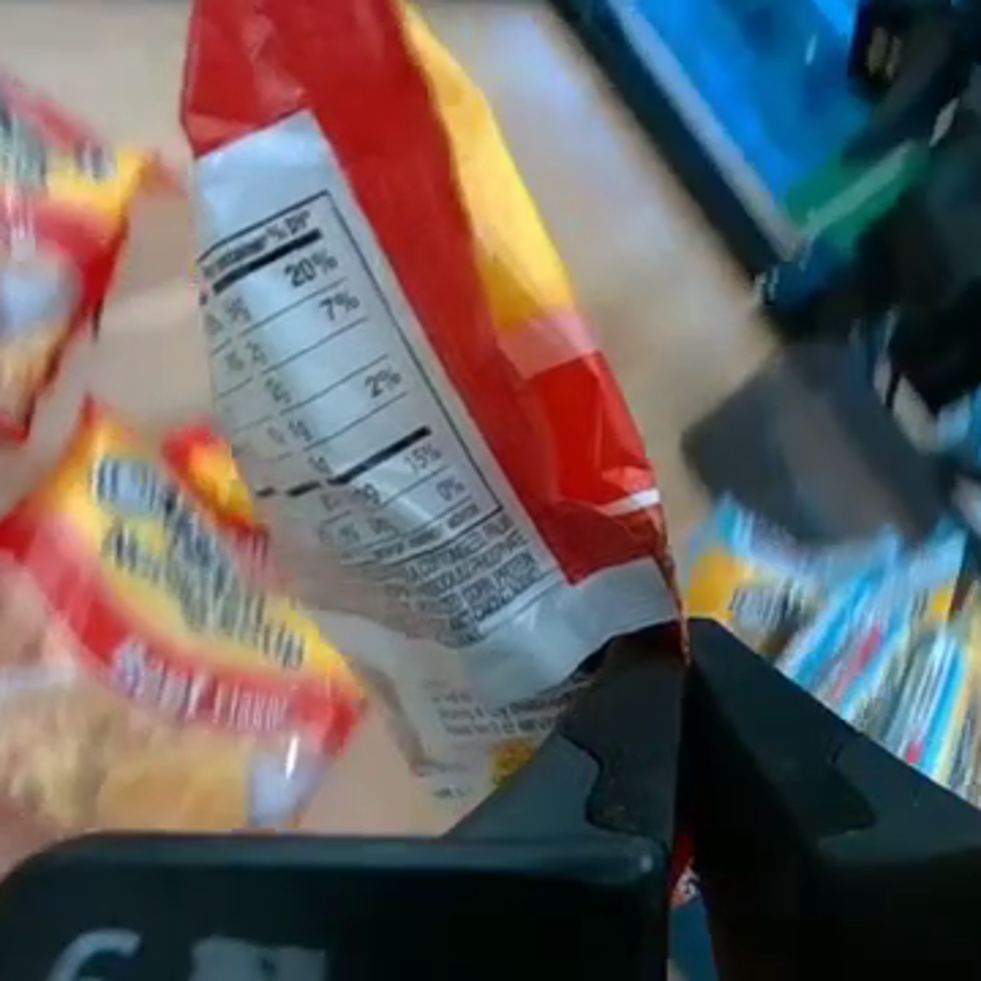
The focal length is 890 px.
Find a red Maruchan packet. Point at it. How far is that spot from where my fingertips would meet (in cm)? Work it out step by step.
Where the fingertips would meet: at (670, 653), depth: about 11.0 cm
Red Maruchan packet: at (426, 423), depth: about 9.7 cm
Forward = object depth - fingertip depth = 9.7 - 11.0 = -1.3 cm
Right of the fingertips: about -2.8 cm
Down from the fingertips: about -2.7 cm
Straight-line distance = sqrt(forward^2 + right^2 + down^2) = sqrt((-1.3)^2 + (-2.8)^2 + (-2.7)^2) = 4.1 cm
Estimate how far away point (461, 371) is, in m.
0.10
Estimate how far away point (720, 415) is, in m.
0.55
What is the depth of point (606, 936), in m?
0.04
